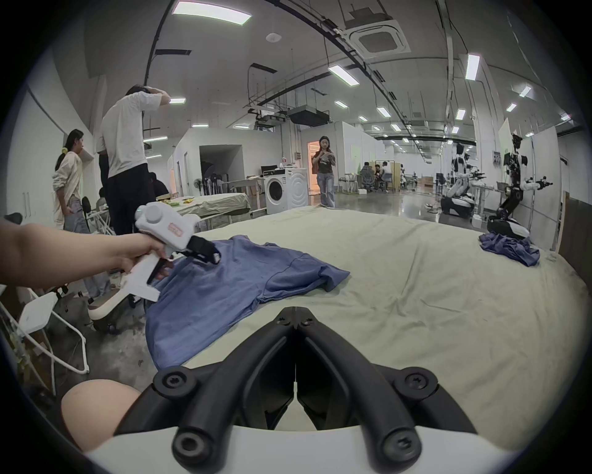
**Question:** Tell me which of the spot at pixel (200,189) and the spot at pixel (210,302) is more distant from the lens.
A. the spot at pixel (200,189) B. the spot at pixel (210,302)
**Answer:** A. the spot at pixel (200,189)

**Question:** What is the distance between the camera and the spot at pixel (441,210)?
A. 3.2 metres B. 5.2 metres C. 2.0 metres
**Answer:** A. 3.2 metres

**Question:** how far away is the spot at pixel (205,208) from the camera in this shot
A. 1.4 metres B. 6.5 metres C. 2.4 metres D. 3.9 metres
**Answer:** A. 1.4 metres

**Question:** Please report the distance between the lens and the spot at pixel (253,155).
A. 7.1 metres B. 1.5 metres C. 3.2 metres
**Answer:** A. 7.1 metres

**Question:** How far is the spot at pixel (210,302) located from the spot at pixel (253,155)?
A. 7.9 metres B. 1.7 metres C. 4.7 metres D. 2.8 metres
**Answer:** A. 7.9 metres

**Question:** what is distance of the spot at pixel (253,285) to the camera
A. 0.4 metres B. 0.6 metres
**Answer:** A. 0.4 metres

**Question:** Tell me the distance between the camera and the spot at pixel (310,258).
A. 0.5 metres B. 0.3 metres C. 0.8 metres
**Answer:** A. 0.5 metres

